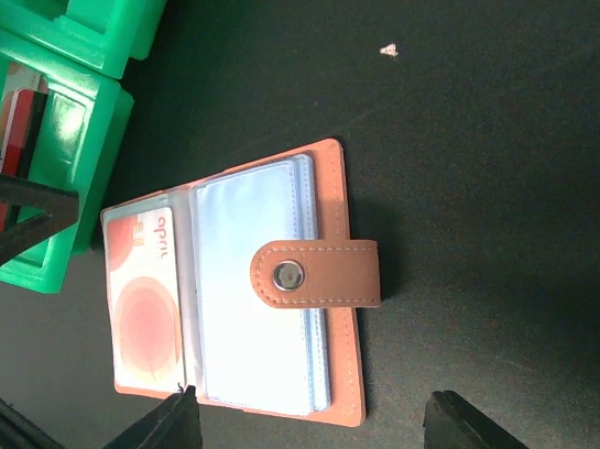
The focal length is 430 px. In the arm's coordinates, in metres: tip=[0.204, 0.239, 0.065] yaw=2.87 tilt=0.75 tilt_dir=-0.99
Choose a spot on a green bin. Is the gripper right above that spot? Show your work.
Green bin: at (88, 108)
Spot straight below the gripper: (414, 365)
Gap right in the picture ≈ -0.135 m
Gap up in the picture ≈ 0.105 m
Picture right, in the arm's axes = (cos(yaw), sin(yaw)) = (cos(2.87), sin(2.87)) = (-0.963, 0.268)
Picture up, in the arm's axes = (-sin(yaw), cos(yaw)) = (-0.268, -0.963)
Move = gap right × picture right + gap up × picture up = -0.135 × (-0.963, 0.268) + 0.105 × (-0.268, -0.963) = (0.102, -0.137) m
New position = tip + move = (0.204, 0.239) + (0.102, -0.137) = (0.306, 0.102) m
Distance to move = √(0.102² + (-0.137)²) = 0.171 m
Lined up (within 0.02 m)? 0.171 ≥ 0.02, so no
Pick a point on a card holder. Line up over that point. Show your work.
Card holder: at (338, 265)
Spot straight below the gripper: (414, 365)
Gap right in the picture ≈ -0.015 m
Gap up in the picture ≈ 0.033 m
Picture right, in the arm's axes = (cos(yaw), sin(yaw)) = (cos(2.87), sin(2.87)) = (-0.963, 0.268)
Picture up, in the arm's axes = (-sin(yaw), cos(yaw)) = (-0.268, -0.963)
Move = gap right × picture right + gap up × picture up = -0.015 × (-0.963, 0.268) + 0.033 × (-0.268, -0.963) = (0.006, -0.036) m
New position = tip + move = (0.204, 0.239) + (0.006, -0.036) = (0.210, 0.203) m
Distance to move = √(0.006² + (-0.036)²) = 0.036 m
Lined up before moving (within 0.02 m)? 0.036 ≥ 0.02, so no
